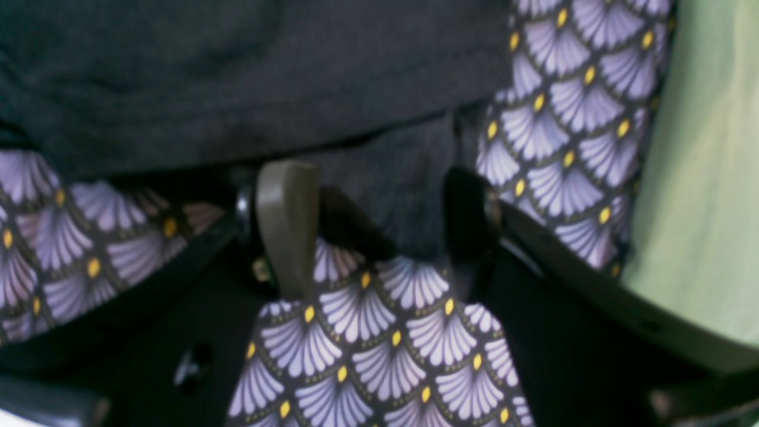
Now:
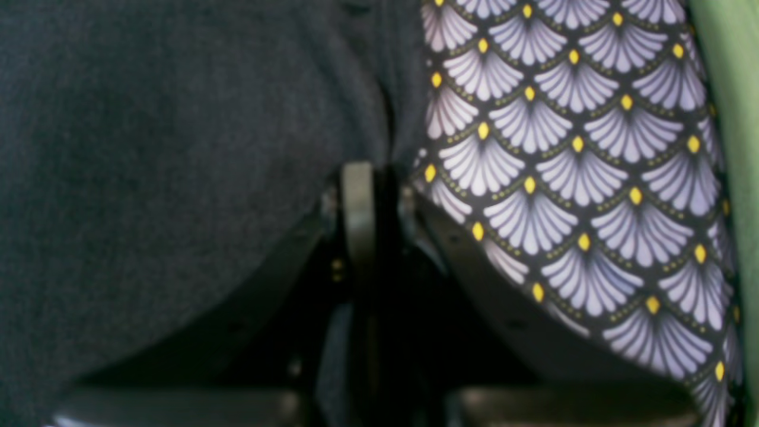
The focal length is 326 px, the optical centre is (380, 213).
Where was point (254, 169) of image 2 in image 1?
out of view
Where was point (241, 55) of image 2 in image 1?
out of view
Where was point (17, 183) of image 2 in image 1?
out of view
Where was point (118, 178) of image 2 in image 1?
out of view
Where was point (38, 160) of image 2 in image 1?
out of view
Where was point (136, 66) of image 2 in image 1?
out of view
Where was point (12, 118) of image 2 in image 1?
out of view
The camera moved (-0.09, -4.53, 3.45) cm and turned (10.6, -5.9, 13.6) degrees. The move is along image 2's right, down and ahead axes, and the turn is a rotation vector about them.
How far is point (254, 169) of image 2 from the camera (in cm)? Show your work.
In image 1: out of view, so can't triangulate
Depth ≈ 12.7 cm
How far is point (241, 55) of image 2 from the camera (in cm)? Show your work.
In image 1: out of view, so can't triangulate
Depth ≈ 13.6 cm
